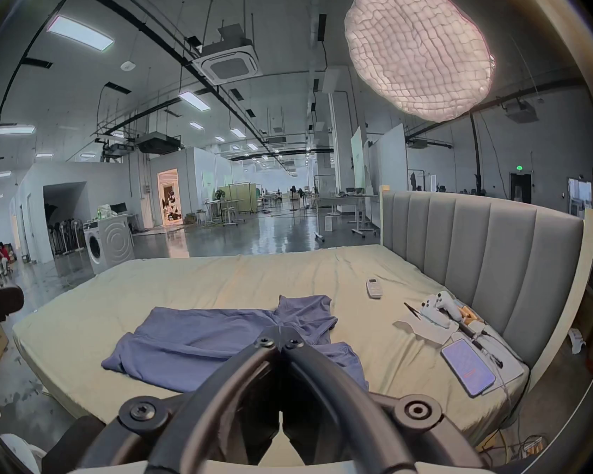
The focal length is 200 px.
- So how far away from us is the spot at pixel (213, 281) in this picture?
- Estimated at 33.8 inches.
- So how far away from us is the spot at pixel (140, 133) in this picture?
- Estimated at 213.7 inches.
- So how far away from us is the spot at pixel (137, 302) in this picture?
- Estimated at 25.0 inches.
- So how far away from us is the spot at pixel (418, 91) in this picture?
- Estimated at 31.4 inches.
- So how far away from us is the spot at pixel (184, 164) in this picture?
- Estimated at 255.6 inches.
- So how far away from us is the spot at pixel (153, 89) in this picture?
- Estimated at 167.4 inches.
